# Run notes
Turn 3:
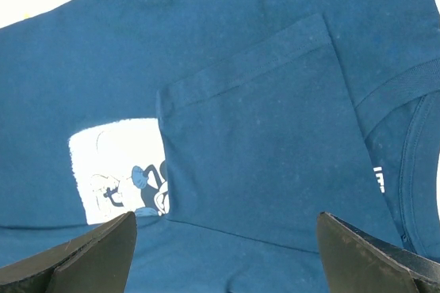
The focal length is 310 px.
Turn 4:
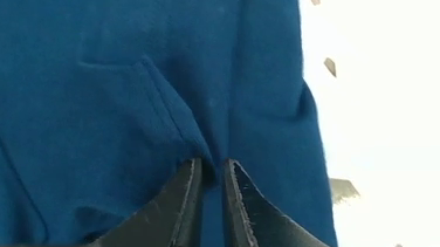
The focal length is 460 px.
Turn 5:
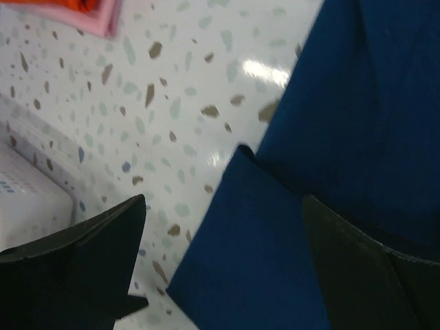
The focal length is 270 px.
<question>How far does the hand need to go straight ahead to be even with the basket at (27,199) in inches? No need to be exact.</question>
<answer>4 in.</answer>
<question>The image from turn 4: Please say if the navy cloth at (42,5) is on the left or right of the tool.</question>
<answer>Left.</answer>
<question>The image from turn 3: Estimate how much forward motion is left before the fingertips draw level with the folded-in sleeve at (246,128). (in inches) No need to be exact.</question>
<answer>5 in.</answer>
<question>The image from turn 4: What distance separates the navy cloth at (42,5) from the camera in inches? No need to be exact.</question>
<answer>7 in.</answer>
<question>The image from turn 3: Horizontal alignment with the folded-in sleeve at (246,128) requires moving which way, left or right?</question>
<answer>Right.</answer>
